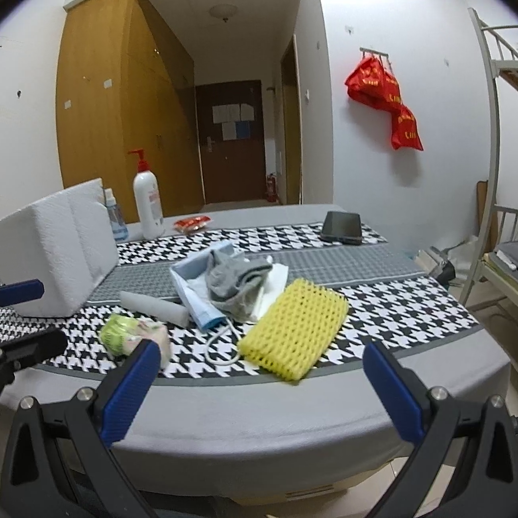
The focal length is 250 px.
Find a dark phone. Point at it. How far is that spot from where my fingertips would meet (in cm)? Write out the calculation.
Where the fingertips would meet: at (263, 338), depth ≈ 12.9 cm
Dark phone: at (342, 227), depth ≈ 45.1 cm
Forward = object depth − fingertip depth = 45.1 − 12.9 = 32.2 cm
Right of the fingertips ≈ 15.8 cm
Down from the fingertips ≈ -12.1 cm
Distance = √(forward² + right² + down²) = √(32.2² + 15.8² + (-12.1)²) = 37.9 cm
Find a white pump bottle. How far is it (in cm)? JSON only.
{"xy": [147, 201], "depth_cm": 45.2}
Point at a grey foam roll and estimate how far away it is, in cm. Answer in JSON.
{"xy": [155, 307], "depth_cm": 25.6}
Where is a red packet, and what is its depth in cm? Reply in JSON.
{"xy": [193, 223], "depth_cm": 49.6}
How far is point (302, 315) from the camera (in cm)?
22.1
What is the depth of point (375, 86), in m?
0.925
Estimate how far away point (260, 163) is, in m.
3.674
